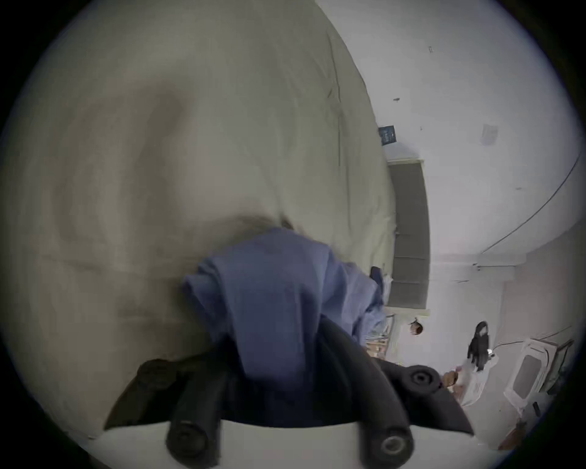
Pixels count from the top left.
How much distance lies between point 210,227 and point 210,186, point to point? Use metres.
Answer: 0.020 metres
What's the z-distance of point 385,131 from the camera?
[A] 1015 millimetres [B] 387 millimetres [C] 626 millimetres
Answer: A
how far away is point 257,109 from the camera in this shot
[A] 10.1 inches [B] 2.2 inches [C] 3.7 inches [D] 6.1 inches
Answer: C
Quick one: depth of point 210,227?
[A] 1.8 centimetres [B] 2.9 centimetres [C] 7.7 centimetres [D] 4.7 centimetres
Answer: C
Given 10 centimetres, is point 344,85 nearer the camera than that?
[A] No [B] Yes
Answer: A
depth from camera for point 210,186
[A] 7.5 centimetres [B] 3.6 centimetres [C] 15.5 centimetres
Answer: A
